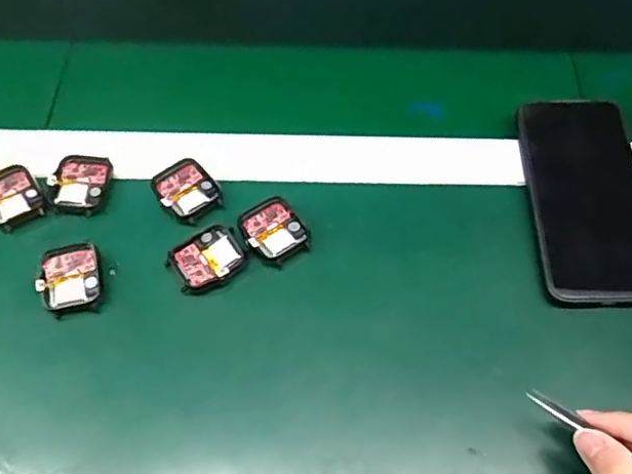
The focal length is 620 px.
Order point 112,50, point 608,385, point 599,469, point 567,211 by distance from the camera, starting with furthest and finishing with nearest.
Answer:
point 112,50 → point 567,211 → point 608,385 → point 599,469

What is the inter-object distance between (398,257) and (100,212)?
20.4 cm

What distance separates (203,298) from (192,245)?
0.120 feet

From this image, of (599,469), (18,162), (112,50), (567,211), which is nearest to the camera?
(599,469)

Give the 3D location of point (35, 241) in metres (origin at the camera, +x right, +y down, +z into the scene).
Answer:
(-0.182, 0.005, 0.419)

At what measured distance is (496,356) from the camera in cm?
39.0

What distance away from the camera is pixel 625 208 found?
0.41m

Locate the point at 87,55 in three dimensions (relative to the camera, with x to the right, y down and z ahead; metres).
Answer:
(-0.177, -0.140, 0.509)

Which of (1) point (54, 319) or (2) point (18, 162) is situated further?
(2) point (18, 162)

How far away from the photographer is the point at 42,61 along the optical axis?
0.53m

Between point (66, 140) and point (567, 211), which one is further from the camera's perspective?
point (66, 140)

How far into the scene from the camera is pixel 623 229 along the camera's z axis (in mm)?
400

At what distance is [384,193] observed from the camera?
436 mm

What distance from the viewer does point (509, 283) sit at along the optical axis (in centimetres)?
39.4

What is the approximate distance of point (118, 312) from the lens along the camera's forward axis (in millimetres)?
397

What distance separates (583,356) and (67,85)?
17.01 inches

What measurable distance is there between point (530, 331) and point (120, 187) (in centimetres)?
29.4

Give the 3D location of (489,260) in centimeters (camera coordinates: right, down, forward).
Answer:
(11.8, 1.7, 40.5)

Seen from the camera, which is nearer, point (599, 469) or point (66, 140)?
point (599, 469)

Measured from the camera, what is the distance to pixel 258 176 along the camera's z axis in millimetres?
444

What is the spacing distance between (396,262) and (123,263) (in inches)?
7.08

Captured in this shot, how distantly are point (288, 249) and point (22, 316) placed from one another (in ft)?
0.56

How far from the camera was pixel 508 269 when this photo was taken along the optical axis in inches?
15.69
